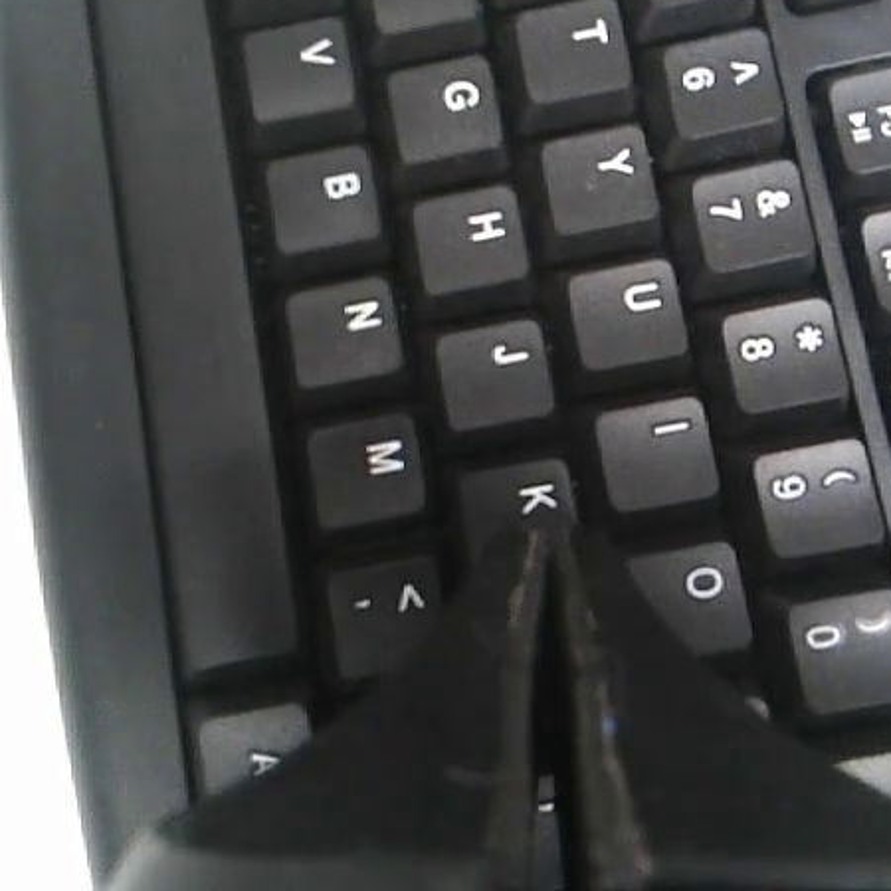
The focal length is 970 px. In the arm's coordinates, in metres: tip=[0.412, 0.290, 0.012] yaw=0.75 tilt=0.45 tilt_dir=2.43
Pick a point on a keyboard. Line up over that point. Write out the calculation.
Keyboard: at (412, 248)
Where the gripper would land: (550, 640)
Gap right in the image ≈ -0.019 m
Gap up in the image ≈ 0.051 m
Image right, in the arm's axes = (cos(yaw), sin(yaw)) = (cos(0.75), sin(0.75)) = (0.732, 0.682)
Image up, in the arm's axes = (-sin(yaw), cos(yaw)) = (-0.682, 0.732)
Move = gap right × image right + gap up × image up = -0.019 × (0.732, 0.682) + 0.051 × (-0.682, 0.732) = (-0.049, 0.024) m
New position = tip + move = (0.412, 0.290) + (-0.049, 0.024) = (0.363, 0.314) m
Distance to move = √((-0.049)² + 0.024²) = 0.055 m
Lined up to begin with (within 0.02 m)? 0.055 ≥ 0.02, so no
